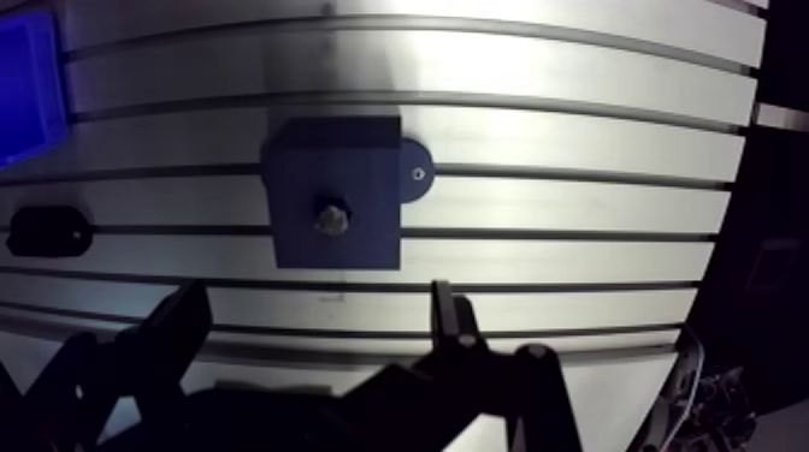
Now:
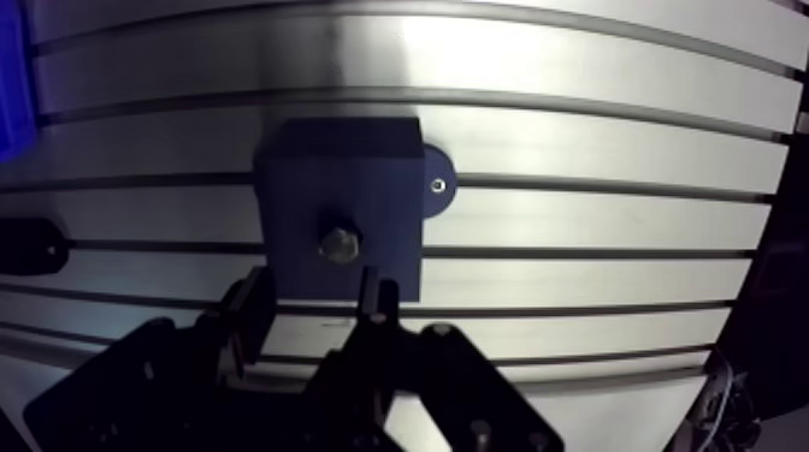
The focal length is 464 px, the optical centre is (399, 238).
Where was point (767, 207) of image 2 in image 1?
[727, 194]
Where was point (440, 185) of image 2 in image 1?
[419, 174]
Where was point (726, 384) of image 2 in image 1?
[698, 362]
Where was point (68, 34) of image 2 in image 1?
[96, 43]
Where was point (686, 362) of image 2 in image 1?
[658, 340]
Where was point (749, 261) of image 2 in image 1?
[712, 244]
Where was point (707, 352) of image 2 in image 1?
[677, 331]
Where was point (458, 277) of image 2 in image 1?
[439, 255]
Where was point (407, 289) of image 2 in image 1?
[388, 260]
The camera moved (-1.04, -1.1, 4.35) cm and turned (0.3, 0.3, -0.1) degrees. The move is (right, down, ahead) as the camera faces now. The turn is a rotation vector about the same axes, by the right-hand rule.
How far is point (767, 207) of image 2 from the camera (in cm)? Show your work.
Match in image 1: (727, 194)
Lens distortion: too large to triangulate
Estimated depth ≈ 27.6 cm
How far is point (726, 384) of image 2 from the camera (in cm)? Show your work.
Match in image 1: (698, 362)
Lens distortion: too large to triangulate
Estimated depth ≈ 35.5 cm
